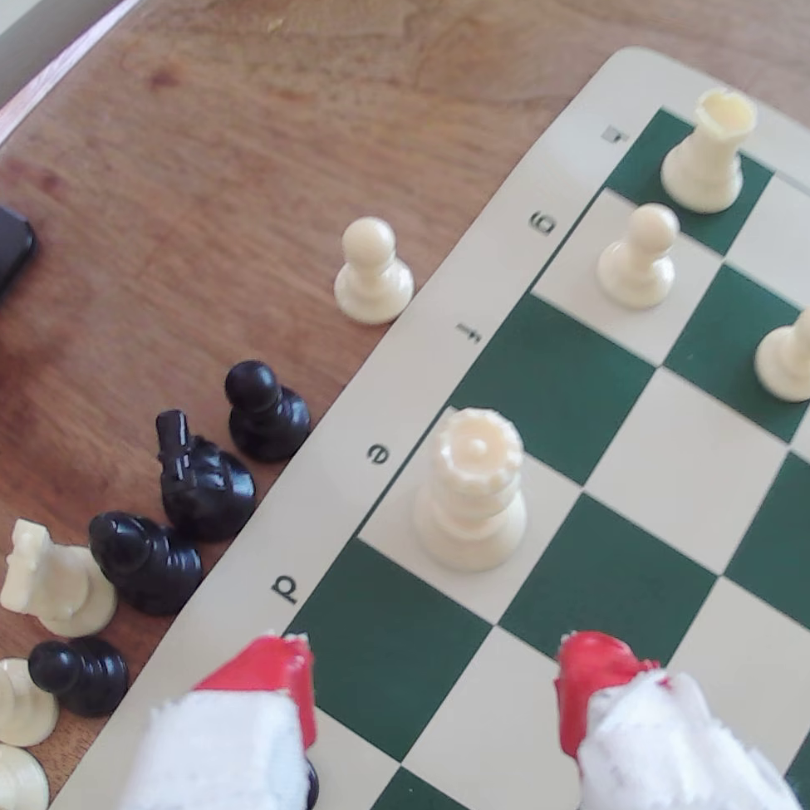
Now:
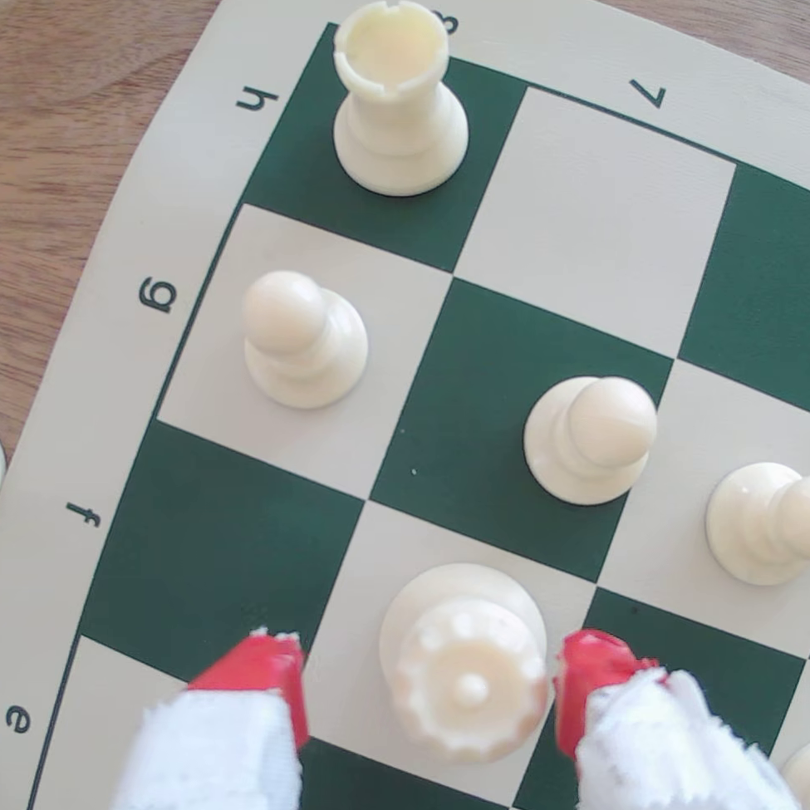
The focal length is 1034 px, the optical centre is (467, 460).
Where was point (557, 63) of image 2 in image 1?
[794, 165]
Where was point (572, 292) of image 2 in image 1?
[789, 286]
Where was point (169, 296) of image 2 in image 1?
[550, 225]
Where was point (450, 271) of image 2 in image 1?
[722, 257]
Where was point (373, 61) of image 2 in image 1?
[716, 116]
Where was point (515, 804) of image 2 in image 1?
[719, 575]
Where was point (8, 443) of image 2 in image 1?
[416, 282]
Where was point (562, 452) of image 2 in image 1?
[781, 356]
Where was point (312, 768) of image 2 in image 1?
[591, 523]
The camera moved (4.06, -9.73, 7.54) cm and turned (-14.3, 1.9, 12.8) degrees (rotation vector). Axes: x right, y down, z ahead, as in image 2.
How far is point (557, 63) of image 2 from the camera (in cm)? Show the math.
In image 1: (794, 165)
Lens distortion: too large to triangulate
Depth by eye ≈ 16.6 cm
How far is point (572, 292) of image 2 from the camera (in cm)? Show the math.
In image 1: (789, 286)
Lens distortion: too large to triangulate
Depth by eye ≈ 16.2 cm
